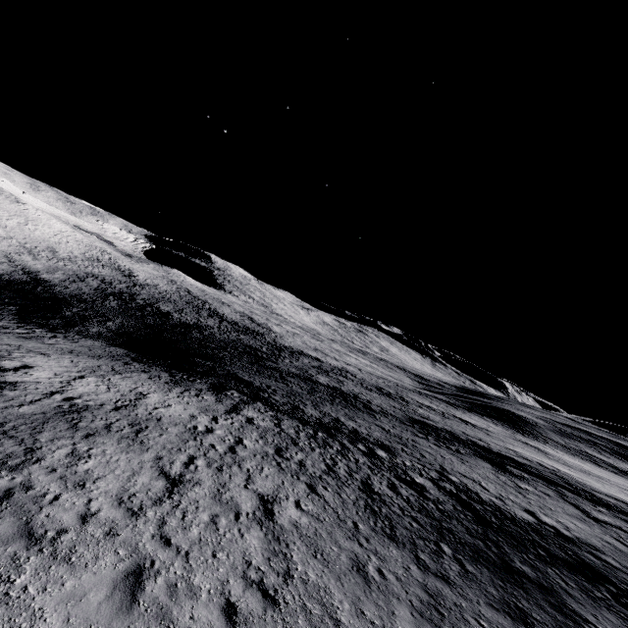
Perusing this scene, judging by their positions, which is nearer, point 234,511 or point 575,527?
point 234,511

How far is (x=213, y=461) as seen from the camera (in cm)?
1269

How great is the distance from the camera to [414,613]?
790cm

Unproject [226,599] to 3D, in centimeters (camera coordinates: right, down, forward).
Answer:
(-184, 596, 657)

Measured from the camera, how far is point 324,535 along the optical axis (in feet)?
32.9

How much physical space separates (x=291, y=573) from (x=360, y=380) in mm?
53013

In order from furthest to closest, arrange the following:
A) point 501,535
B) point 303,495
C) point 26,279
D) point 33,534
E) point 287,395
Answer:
1. point 26,279
2. point 287,395
3. point 501,535
4. point 303,495
5. point 33,534

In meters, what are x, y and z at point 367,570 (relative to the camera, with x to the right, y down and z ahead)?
(1.53, 7.34, 8.98)

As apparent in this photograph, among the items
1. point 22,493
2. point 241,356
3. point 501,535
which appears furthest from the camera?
point 241,356

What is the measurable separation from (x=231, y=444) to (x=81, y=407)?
22.4ft

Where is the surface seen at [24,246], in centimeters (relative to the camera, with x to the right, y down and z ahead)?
(-6655, -1543, 7206)

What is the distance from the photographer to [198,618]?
5.95 m

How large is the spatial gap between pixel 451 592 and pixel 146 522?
347 inches

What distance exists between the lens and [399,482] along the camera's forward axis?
54.6 feet

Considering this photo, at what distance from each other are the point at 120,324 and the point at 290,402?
125ft

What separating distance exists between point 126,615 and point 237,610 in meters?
2.08

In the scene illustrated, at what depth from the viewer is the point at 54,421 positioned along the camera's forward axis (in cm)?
1192

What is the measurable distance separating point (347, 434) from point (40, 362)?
21.5 meters

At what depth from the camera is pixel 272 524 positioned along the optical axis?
9.73 metres

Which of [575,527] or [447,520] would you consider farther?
[575,527]

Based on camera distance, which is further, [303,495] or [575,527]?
[575,527]

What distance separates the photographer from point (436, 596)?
8.78 meters

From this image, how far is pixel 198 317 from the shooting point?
254 ft
